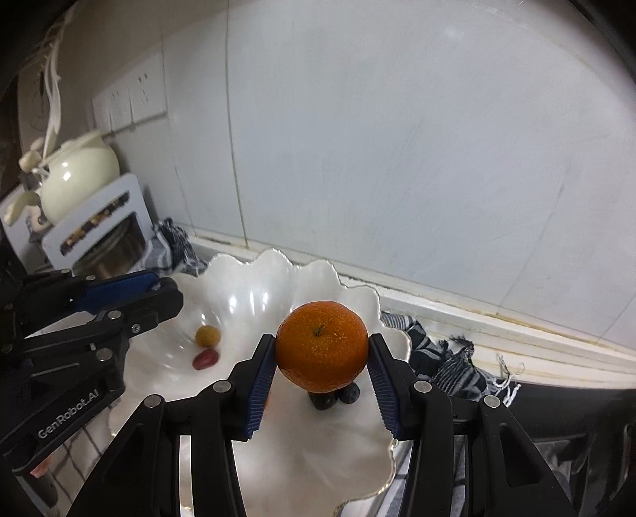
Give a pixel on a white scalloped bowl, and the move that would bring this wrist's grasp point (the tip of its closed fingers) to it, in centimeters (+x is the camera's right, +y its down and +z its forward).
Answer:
(239, 286), offset (-9.7, -2.1, 14.4)

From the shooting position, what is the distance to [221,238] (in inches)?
13.09

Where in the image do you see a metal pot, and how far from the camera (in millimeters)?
(122, 249), 294 millimeters

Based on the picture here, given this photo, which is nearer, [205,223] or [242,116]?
[242,116]

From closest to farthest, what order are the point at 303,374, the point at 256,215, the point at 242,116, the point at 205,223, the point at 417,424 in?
the point at 417,424 → the point at 303,374 → the point at 242,116 → the point at 256,215 → the point at 205,223

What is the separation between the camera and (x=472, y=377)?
19.2cm

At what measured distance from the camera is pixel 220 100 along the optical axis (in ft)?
0.63

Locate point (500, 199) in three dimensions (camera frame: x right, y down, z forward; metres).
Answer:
(0.158, -0.066, 0.169)

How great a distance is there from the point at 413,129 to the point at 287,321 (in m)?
0.17

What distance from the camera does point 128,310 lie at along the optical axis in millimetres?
87

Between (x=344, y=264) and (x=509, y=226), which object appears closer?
(x=509, y=226)

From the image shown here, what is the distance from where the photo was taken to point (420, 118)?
0.508 ft

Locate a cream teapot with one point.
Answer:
(78, 175)

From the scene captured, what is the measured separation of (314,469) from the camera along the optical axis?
161 mm

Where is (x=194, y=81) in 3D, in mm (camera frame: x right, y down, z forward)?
(-140, -212, 180)

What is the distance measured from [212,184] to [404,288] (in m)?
0.27

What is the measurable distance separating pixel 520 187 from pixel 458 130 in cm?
7.5

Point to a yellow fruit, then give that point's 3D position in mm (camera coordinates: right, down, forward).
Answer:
(208, 335), at (-125, 68, 242)

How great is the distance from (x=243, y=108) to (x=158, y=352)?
267mm

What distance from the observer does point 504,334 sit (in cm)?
24.3

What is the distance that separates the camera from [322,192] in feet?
0.77
